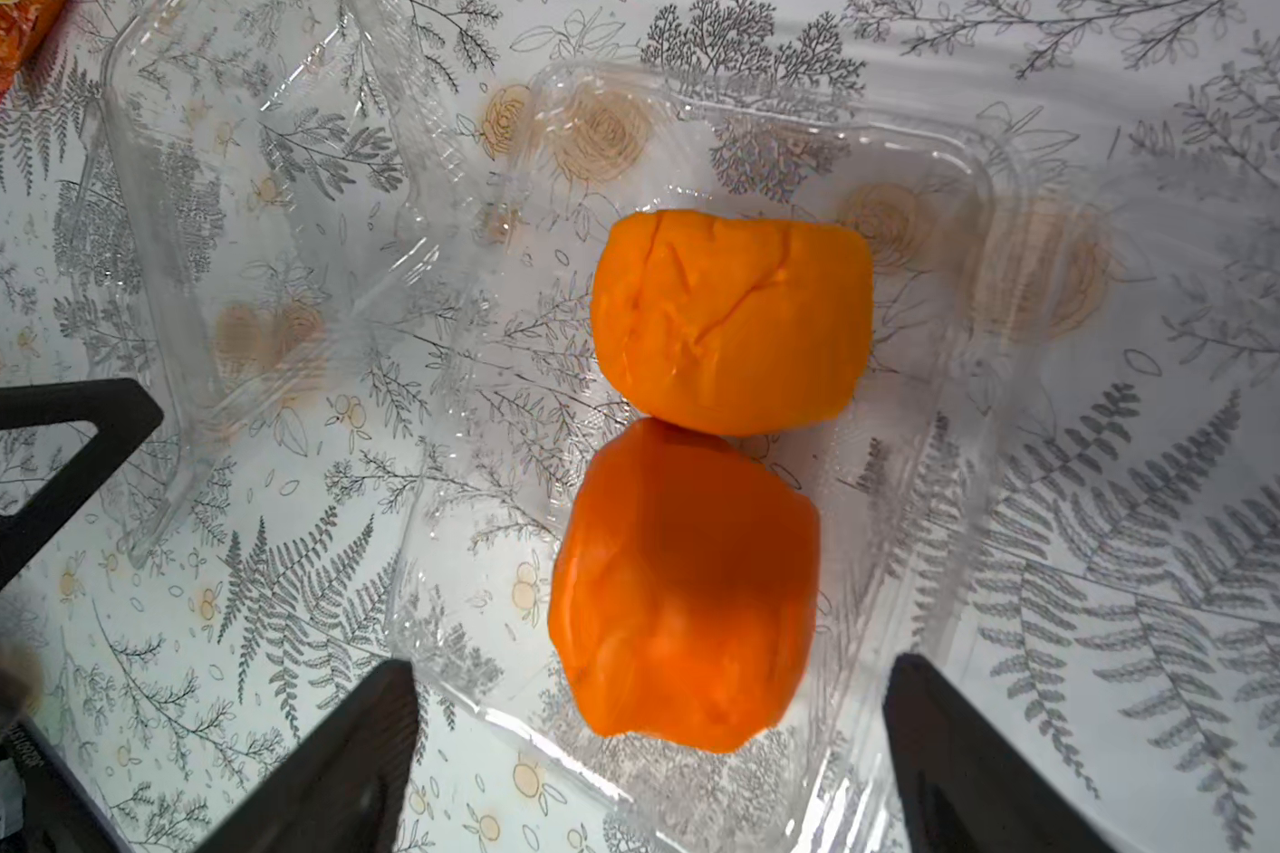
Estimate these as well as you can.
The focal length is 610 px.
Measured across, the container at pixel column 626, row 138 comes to 20 cm.
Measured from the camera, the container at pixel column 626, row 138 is 22 cm away.
